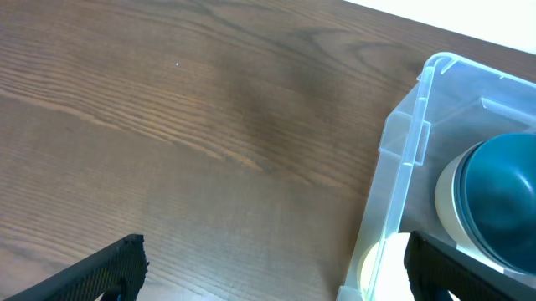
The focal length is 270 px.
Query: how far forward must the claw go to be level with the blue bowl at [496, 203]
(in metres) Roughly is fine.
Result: The blue bowl at [496, 203]: 0.23 m.
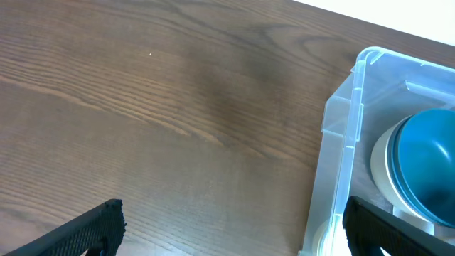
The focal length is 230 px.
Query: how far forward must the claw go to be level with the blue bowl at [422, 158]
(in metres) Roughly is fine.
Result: The blue bowl at [422, 158]: 0.25 m.
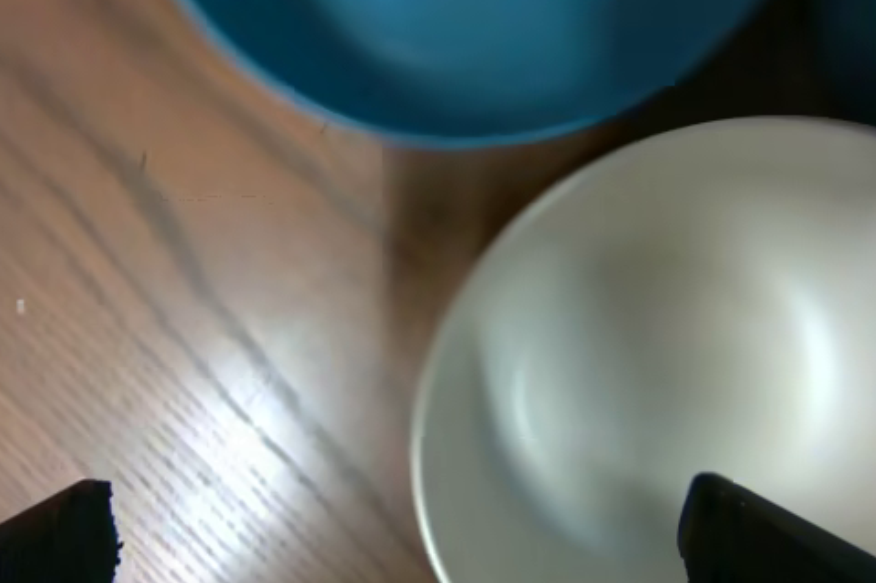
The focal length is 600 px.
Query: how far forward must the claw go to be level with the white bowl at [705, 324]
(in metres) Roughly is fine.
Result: The white bowl at [705, 324]: 0.11 m.
